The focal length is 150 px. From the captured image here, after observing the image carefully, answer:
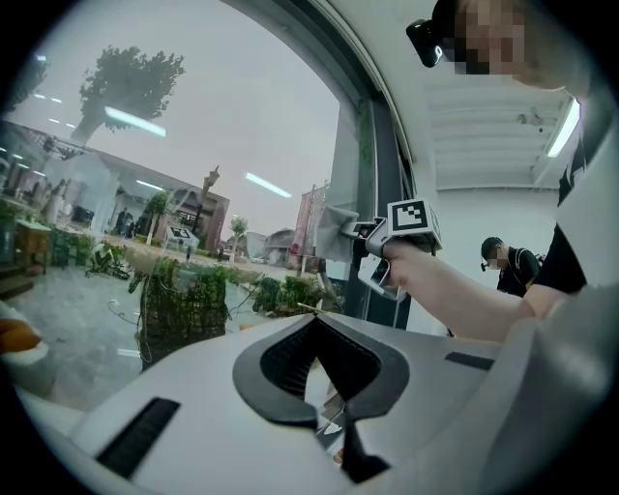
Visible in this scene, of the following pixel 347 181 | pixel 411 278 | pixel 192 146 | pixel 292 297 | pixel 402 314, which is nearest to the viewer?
pixel 411 278

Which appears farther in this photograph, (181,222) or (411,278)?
(181,222)

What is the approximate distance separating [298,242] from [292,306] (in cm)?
26.3

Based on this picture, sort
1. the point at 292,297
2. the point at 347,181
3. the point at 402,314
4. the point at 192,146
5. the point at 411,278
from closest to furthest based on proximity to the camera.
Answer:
1. the point at 411,278
2. the point at 192,146
3. the point at 292,297
4. the point at 347,181
5. the point at 402,314

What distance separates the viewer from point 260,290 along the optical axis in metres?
0.479

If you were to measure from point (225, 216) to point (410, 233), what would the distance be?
479mm

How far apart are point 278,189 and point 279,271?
0.320m

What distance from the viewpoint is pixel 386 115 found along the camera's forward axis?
75.5cm

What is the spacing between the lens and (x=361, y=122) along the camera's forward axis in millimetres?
866

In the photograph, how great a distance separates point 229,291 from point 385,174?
2.871ft

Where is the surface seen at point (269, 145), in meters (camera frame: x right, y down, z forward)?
(-0.173, -0.400, 0.515)

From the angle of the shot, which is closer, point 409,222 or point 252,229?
point 409,222

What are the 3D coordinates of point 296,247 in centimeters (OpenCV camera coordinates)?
(-6.2, 1.8, 58.5)

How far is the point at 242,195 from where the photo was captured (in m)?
0.454

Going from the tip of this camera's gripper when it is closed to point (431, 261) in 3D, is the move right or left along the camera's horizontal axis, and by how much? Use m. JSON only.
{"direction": "right", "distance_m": 0.165}

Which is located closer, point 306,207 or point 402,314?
point 306,207

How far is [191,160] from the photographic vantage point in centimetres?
33.2

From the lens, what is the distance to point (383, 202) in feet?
2.177

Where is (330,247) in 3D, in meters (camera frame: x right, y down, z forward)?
(0.043, 0.008, 0.338)

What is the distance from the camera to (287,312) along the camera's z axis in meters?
0.536

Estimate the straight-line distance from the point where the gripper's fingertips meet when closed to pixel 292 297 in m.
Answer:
0.479

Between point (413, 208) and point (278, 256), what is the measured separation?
453mm

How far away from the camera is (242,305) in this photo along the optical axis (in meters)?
0.433

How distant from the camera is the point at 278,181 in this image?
1.800 ft

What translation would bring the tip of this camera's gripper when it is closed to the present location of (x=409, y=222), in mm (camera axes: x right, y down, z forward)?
(139, -85, 85)

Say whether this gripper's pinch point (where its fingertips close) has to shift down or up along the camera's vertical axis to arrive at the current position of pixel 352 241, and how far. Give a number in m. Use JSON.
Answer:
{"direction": "up", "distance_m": 0.059}

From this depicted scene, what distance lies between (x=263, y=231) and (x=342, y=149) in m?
0.710
